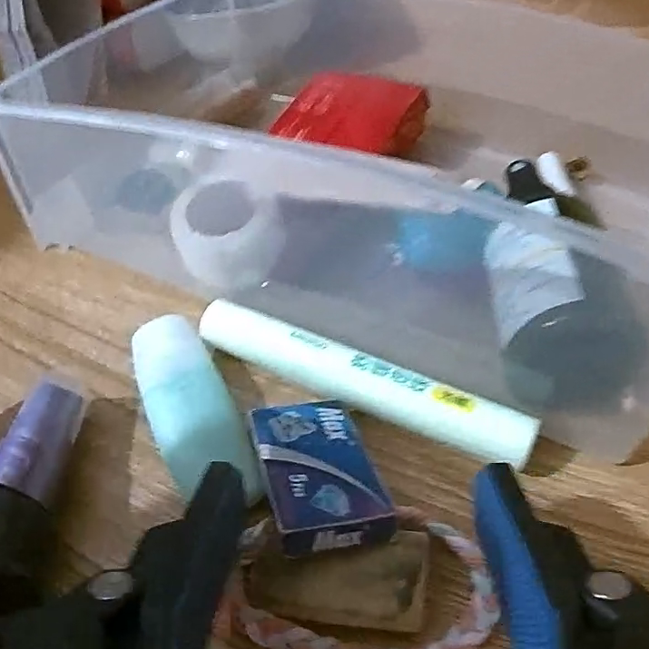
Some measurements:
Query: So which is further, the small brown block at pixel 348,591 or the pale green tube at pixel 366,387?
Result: pale green tube
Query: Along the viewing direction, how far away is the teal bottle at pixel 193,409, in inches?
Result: 5.9
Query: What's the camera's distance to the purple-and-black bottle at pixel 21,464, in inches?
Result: 5.1
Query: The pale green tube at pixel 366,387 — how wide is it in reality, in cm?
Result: 1.5
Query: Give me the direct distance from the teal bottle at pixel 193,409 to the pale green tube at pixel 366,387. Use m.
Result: 0.048
